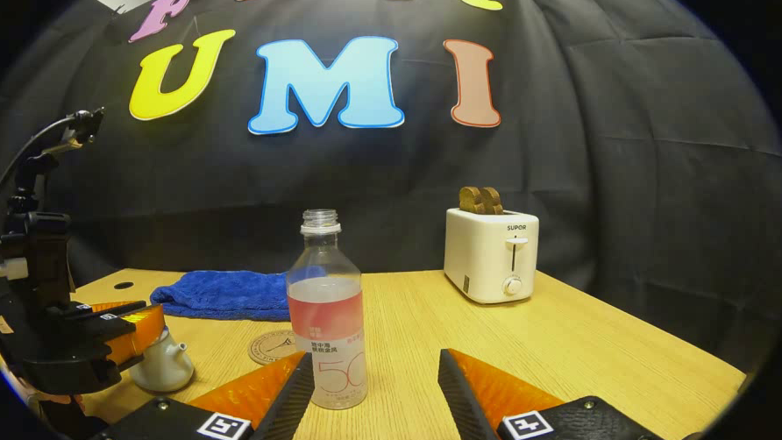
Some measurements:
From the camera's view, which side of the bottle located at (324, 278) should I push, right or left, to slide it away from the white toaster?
right
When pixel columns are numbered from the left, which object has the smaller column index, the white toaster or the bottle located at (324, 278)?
the bottle
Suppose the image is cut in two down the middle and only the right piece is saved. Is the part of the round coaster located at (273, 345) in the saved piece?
no
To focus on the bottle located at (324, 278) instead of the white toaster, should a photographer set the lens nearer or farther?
nearer
